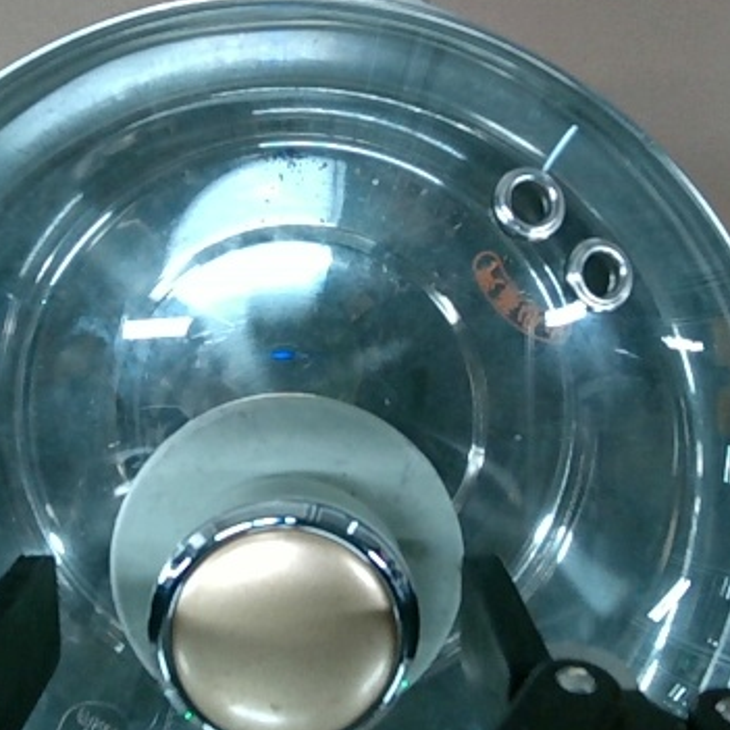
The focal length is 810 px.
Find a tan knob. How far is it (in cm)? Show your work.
Pixel: (277, 635)
Edge pixels: (196, 712), (367, 559)
Apparent span = sqrt((367 - 196)^2 + (712 - 559)^2) = 229 px
True span: about 3.8 cm
Depth = focal length * true span / apparent span = 810 * 3.8 / 229 = 13.4 cm
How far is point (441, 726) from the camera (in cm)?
20.2
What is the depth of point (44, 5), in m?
0.31
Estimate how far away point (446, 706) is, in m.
0.20
